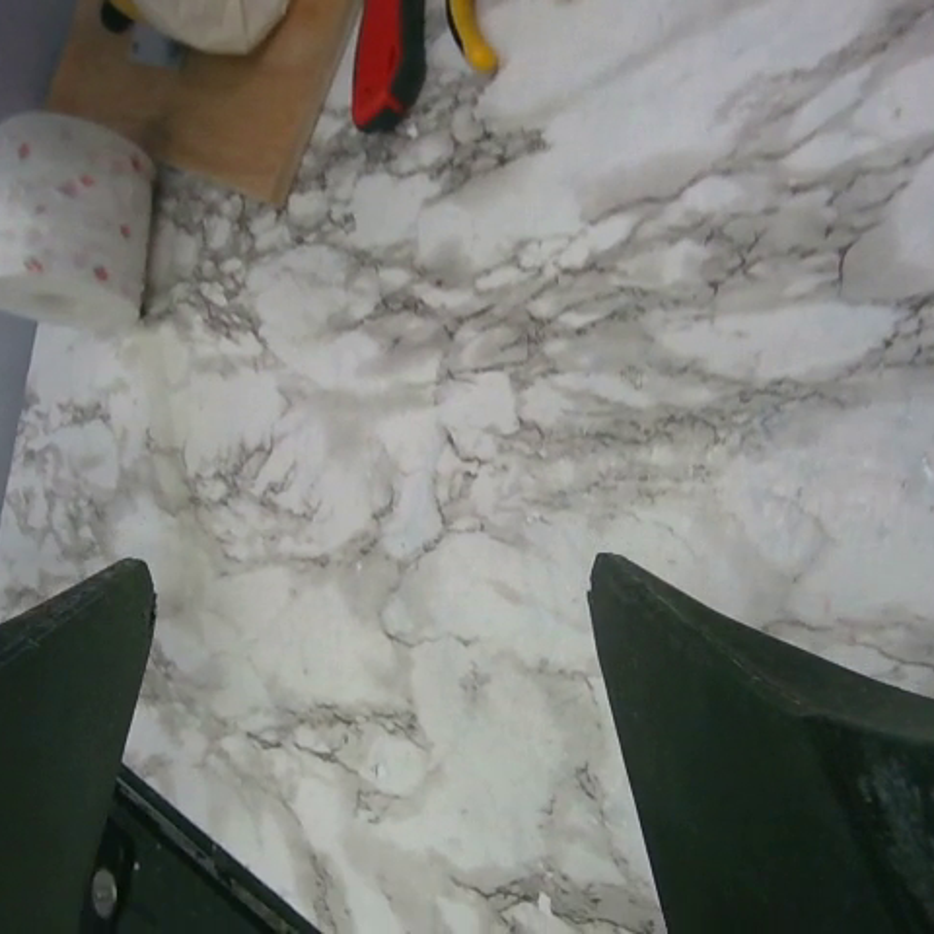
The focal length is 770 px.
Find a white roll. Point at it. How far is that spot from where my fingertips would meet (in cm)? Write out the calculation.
Where the fingertips would meet: pixel (368, 572), depth ≈ 14.9 cm
White roll: pixel (65, 213), depth ≈ 49.8 cm
Ahead = object depth − fingertip depth = 49.8 − 14.9 = 34.9 cm
Right of the fingertips ≈ -21.4 cm
Down from the fingertips ≈ -18.9 cm
Distance = √(ahead² + right² + down²) = √(34.9² + (-21.4)² + (-18.9)²) = 45.1 cm
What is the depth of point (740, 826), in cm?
8.2
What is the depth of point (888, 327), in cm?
23.5
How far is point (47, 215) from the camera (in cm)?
49.3
